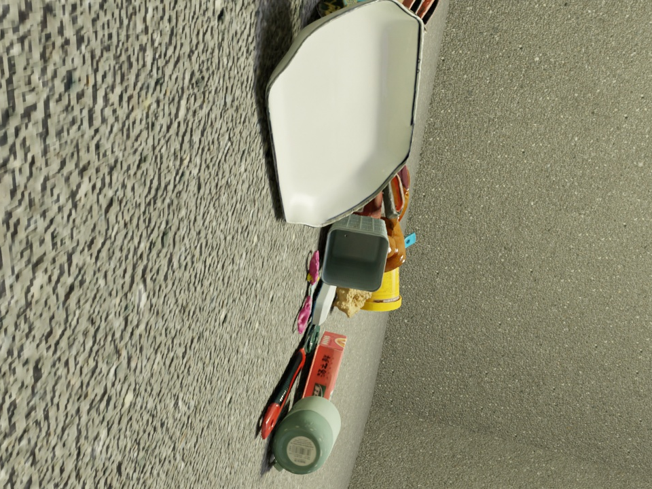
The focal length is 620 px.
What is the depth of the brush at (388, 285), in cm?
121.4
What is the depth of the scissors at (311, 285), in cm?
87.9
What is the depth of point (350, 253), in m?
0.904
